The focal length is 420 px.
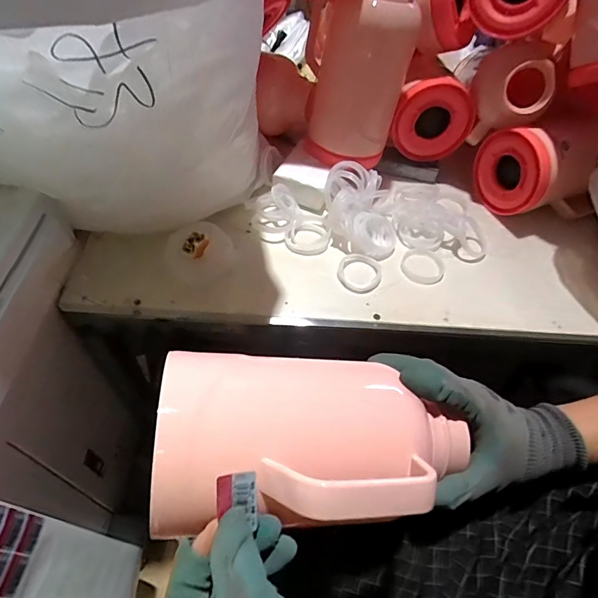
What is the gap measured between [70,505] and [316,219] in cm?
63.1

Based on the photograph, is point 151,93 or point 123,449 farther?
point 123,449

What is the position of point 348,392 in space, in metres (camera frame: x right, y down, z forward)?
(0.041, 0.077, 0.348)

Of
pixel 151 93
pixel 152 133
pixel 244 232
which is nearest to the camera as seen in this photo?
pixel 151 93

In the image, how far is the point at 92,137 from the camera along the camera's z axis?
0.379m

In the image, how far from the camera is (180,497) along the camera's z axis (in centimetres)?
28.4

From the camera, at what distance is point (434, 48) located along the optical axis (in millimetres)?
758

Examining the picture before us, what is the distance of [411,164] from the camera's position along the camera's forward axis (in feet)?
2.586

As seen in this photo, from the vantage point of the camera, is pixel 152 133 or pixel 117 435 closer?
pixel 152 133

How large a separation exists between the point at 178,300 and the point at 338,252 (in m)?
0.252

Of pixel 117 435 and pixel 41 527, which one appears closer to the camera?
pixel 41 527

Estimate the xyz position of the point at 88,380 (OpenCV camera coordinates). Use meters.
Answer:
(-0.372, 0.145, 0.743)

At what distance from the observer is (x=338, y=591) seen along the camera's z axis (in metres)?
0.389

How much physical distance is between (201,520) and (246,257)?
39.2cm

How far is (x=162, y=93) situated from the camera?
372 mm

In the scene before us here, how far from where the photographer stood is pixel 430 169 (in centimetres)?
77.8

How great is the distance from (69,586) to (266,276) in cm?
43.4

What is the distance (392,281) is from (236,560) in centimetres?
45.5

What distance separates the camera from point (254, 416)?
0.324 meters

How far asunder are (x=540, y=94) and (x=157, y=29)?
627mm

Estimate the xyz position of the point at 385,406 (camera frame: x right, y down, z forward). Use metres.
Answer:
(0.072, 0.090, 0.350)

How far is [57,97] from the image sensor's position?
0.328 meters

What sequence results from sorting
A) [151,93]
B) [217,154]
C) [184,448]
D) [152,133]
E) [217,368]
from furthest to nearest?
[217,154]
[152,133]
[151,93]
[217,368]
[184,448]
